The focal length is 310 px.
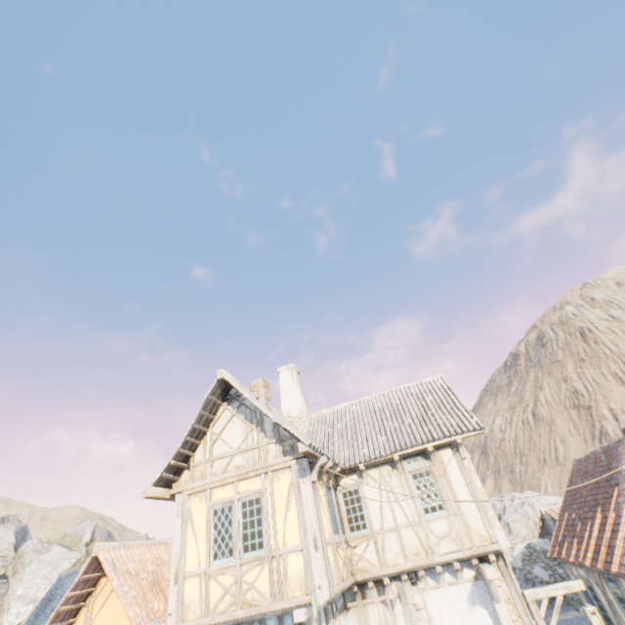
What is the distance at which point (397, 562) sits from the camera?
9.30 metres

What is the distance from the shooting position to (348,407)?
46.8 ft

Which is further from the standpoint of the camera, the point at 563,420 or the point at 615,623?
the point at 563,420

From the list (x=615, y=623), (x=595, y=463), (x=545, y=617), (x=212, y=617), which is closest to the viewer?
(x=212, y=617)

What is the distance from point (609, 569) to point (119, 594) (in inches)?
550

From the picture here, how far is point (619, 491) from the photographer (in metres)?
9.84

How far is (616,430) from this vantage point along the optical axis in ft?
143

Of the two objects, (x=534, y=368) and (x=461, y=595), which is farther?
(x=534, y=368)

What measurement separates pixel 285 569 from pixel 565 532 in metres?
12.3

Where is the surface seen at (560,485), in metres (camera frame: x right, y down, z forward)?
(35.23, 24.67, 44.47)

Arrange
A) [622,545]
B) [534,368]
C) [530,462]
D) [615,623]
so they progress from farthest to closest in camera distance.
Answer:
1. [534,368]
2. [530,462]
3. [615,623]
4. [622,545]

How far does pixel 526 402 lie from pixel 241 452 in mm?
75259

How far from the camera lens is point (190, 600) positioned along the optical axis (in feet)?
25.3

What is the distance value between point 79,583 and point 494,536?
41.2 ft

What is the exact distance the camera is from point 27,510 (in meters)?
76.4

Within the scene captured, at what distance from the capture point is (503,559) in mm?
9094

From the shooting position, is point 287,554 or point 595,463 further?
point 595,463

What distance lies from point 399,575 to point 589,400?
200 feet

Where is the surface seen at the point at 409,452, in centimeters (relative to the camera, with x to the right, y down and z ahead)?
(330, 475, 1060)

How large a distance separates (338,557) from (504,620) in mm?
4483

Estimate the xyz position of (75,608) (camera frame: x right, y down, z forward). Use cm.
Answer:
(-740, 926, 977)

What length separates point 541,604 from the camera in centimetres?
840

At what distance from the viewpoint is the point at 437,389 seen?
13141 mm
